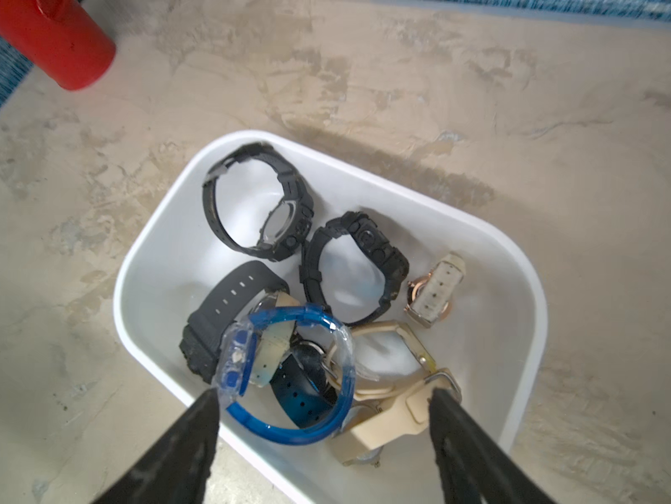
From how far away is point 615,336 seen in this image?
19.7cm

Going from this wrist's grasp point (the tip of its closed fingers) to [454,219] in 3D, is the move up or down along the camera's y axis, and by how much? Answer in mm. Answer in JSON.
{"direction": "up", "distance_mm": 68}

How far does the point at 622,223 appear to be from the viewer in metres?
0.217

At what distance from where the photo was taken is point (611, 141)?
0.777 ft

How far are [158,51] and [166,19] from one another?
58 mm

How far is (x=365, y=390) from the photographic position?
192 millimetres

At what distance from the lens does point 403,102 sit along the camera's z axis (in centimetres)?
28.0

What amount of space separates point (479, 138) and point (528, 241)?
0.095 meters

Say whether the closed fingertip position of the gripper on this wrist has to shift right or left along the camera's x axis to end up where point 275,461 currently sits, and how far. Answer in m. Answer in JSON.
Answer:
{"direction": "left", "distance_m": 0.028}

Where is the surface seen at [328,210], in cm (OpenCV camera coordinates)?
(-0.6, -3.3, 23.8)

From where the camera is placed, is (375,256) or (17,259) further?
(17,259)

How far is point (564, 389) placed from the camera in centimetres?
19.2

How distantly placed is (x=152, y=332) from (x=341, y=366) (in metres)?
0.134

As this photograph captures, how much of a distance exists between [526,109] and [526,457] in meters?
0.254

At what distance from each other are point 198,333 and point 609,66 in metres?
0.391

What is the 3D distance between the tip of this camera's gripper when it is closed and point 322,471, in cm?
9.2

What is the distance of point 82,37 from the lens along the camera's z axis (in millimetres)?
335

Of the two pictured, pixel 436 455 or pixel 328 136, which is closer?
pixel 436 455

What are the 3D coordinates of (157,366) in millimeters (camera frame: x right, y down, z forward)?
(-108, 64, 168)

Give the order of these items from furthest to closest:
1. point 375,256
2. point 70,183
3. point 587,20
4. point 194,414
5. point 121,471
point 70,183 > point 587,20 > point 121,471 > point 375,256 > point 194,414

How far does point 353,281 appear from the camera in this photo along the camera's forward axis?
231 millimetres

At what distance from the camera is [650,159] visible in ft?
0.748

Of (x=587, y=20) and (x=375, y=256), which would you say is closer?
(x=375, y=256)

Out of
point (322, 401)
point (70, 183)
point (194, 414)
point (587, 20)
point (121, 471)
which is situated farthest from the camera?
point (70, 183)

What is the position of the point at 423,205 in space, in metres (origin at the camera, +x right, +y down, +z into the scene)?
(0.053, -0.026, 0.174)

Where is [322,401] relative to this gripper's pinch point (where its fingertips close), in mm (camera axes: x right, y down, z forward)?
(-5, 30, 68)

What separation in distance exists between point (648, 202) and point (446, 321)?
0.172 m
